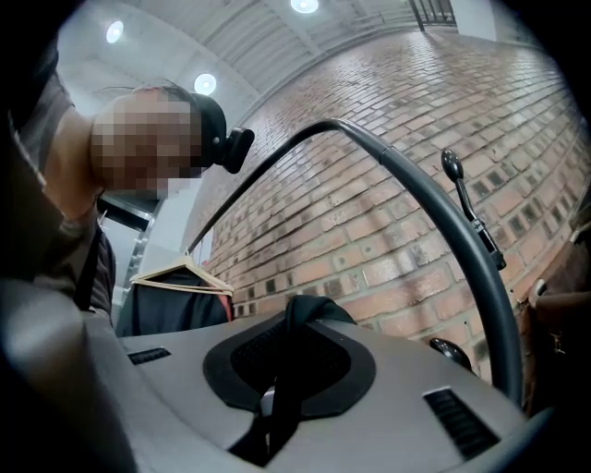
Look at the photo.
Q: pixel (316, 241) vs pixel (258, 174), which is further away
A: Pixel (316, 241) lies farther out.
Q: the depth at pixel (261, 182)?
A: Around 0.79 m.
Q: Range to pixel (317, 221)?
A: 0.44 m or so.
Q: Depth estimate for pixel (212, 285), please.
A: About 0.56 m from the camera.
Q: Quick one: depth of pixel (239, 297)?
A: The depth is 0.55 m.
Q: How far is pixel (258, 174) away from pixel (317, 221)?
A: Estimated: 0.23 m.
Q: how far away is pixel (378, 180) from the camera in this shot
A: Around 0.36 m.
